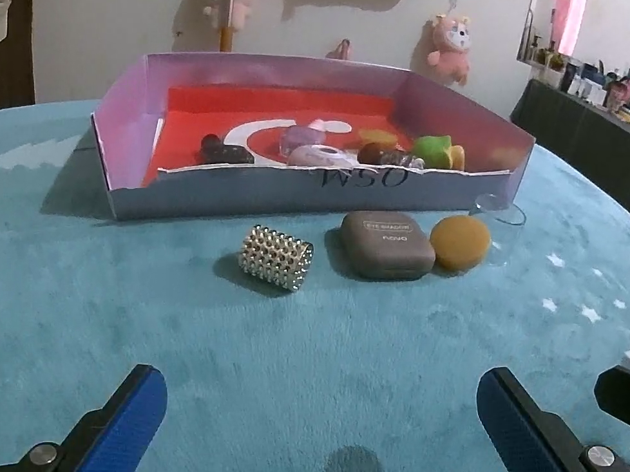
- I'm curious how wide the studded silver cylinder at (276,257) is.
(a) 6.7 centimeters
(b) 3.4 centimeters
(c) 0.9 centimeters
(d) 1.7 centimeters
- b
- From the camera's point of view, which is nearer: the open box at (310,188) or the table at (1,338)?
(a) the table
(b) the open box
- a
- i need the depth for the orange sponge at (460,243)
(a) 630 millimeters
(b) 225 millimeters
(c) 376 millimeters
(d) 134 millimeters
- b
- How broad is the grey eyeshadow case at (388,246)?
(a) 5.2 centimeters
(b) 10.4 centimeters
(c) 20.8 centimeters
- a
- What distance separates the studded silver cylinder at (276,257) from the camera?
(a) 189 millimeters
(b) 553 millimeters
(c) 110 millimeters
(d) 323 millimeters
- a
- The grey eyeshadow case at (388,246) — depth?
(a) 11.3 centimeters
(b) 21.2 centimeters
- b
